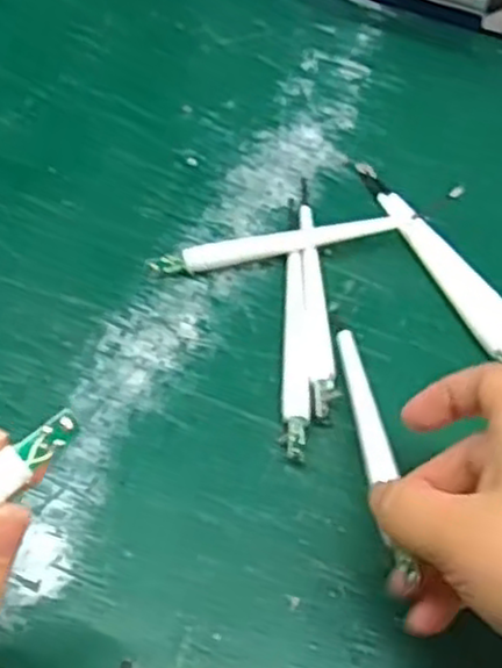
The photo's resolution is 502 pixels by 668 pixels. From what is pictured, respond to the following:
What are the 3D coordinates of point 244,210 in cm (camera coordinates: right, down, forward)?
(-0.3, -6.4, 44.5)

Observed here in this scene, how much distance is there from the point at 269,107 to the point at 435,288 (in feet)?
0.521

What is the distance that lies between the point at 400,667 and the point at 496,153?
0.293m

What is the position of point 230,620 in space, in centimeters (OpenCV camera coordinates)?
(-0.8, 10.8, 31.4)

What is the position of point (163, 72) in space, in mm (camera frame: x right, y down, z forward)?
(-52, -155, 516)

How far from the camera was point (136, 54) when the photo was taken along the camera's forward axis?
0.525 meters

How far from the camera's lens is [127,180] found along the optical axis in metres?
0.455

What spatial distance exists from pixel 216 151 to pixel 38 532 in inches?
9.26

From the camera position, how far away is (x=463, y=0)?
1.751ft

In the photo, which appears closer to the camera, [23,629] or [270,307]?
[23,629]

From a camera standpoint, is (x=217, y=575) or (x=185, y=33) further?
(x=185, y=33)

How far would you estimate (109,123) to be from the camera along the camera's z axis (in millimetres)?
486

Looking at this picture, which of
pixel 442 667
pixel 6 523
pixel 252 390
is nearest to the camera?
pixel 6 523

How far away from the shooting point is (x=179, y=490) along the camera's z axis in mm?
345

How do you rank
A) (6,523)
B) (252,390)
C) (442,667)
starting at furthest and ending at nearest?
1. (252,390)
2. (442,667)
3. (6,523)

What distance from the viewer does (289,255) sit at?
0.421 m

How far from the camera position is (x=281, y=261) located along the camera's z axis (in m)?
0.421

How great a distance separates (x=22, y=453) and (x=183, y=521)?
0.121 meters

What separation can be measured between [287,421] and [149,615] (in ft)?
0.320

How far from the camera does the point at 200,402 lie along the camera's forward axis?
373 mm

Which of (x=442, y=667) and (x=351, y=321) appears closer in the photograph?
(x=442, y=667)

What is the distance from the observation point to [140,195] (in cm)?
44.9
